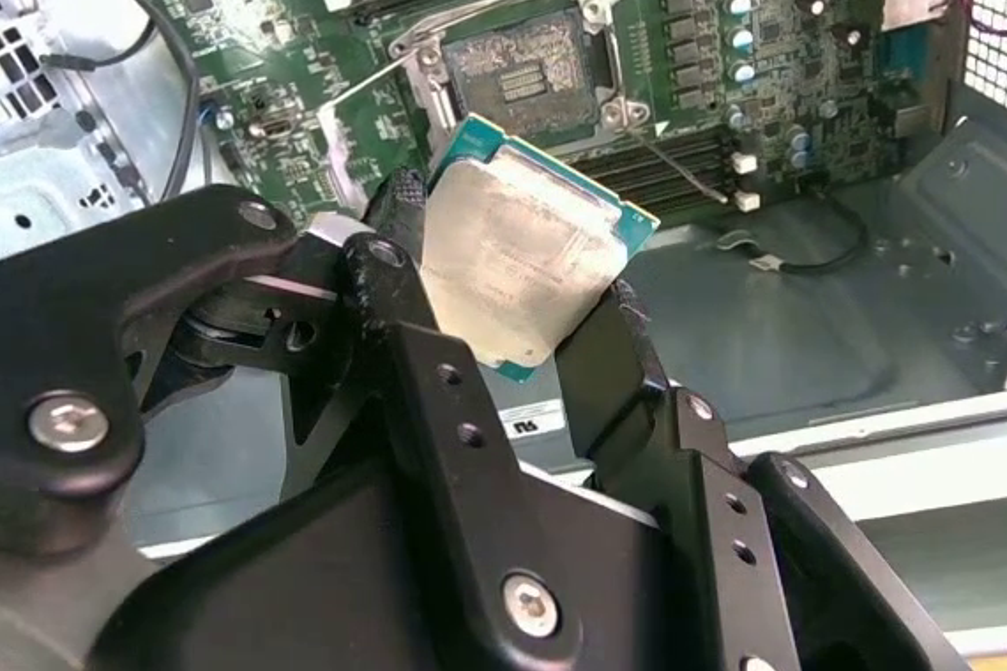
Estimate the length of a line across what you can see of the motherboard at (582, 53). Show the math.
Physical size ≈ 30.6 cm
Edge pixels: (195, 53), (926, 53)
Size in pixels = 926 - 195 = 731 px
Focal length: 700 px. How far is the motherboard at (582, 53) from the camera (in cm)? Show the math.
Depth = focal length * physical size / size in pixels = 700 * 30.6 / 731 = 29.3 cm
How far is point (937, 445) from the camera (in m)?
0.221
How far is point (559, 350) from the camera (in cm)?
15.7
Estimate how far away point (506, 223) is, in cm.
13.8
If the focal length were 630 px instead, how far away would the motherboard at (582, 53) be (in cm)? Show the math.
Depth = focal length * physical size / size in pixels = 630 * 30.6 / 731 = 26.4 cm
